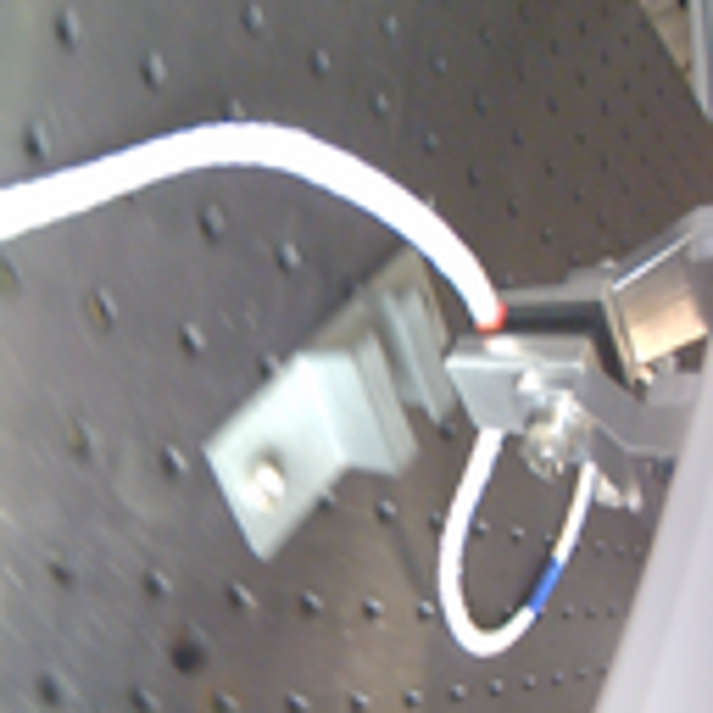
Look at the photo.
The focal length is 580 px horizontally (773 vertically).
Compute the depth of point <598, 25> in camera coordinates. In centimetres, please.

29.3 centimetres.

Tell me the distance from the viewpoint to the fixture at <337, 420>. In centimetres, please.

16.9 centimetres.

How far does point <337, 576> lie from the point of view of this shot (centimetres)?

18.1 centimetres.

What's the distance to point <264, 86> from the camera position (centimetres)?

16.6 centimetres.

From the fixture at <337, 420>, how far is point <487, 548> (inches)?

3.6 inches.

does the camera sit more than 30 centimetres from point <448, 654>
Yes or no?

No.

